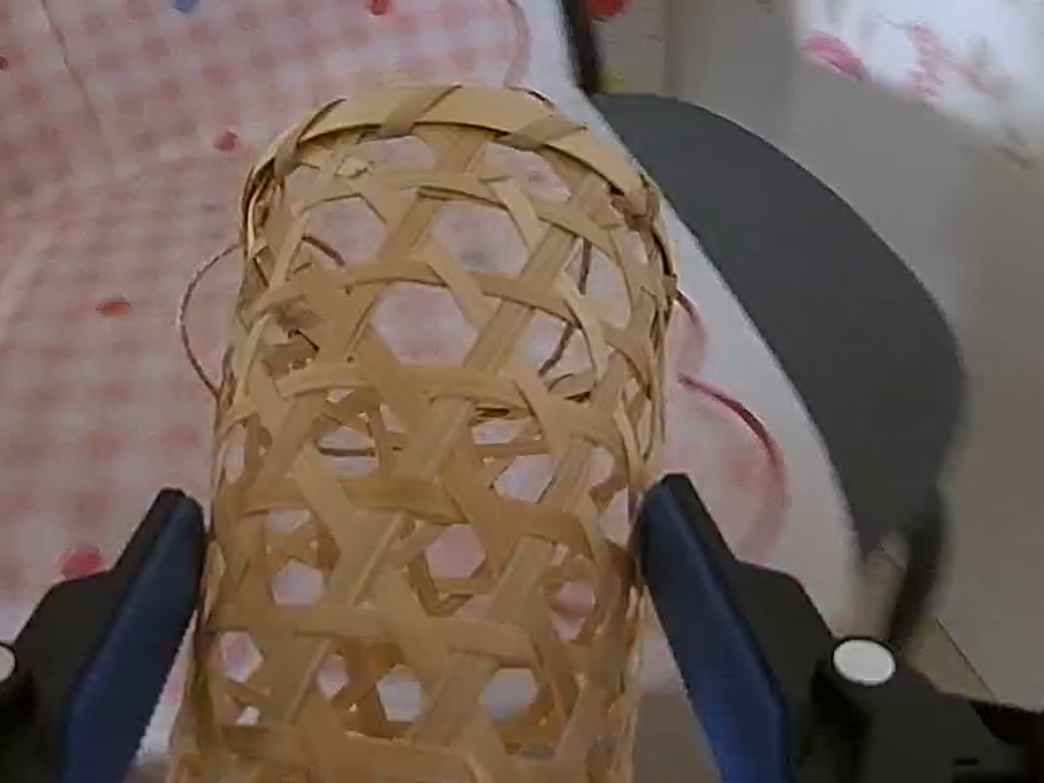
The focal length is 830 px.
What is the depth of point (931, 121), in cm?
49.8
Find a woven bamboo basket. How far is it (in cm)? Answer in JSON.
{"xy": [408, 723], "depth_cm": 8.9}
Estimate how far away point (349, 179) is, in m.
0.132
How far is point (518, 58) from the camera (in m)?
0.493
